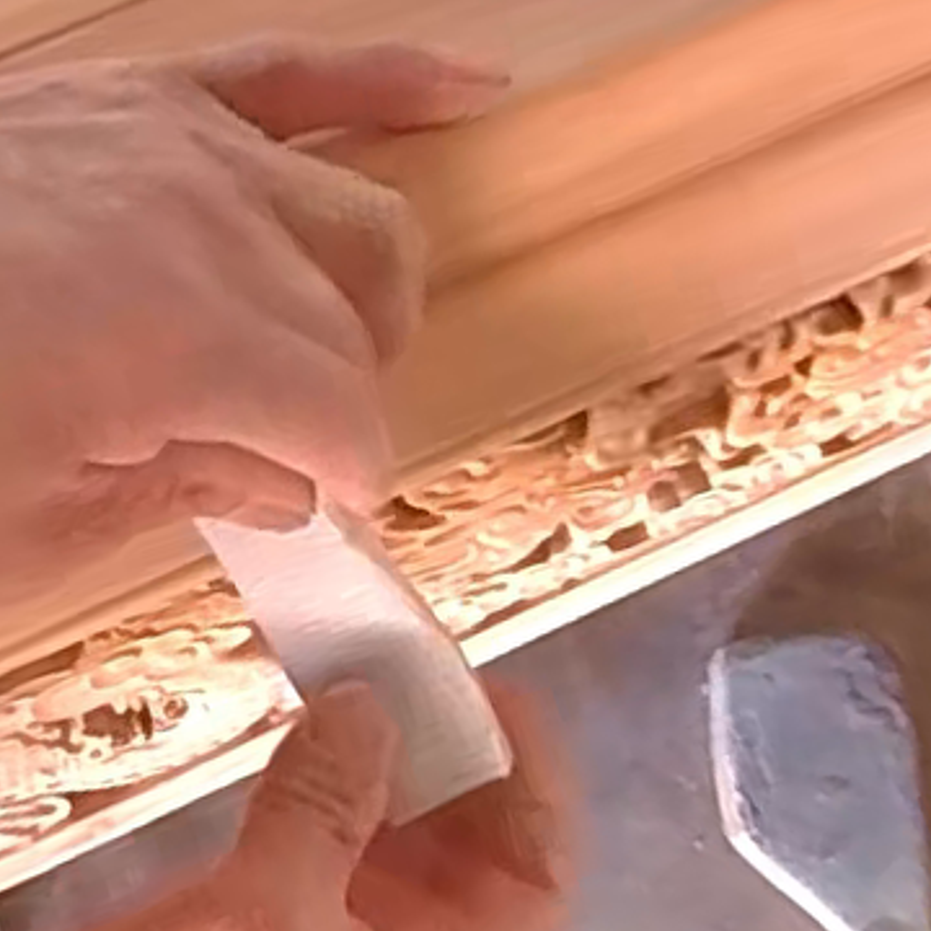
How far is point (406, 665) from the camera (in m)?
0.325
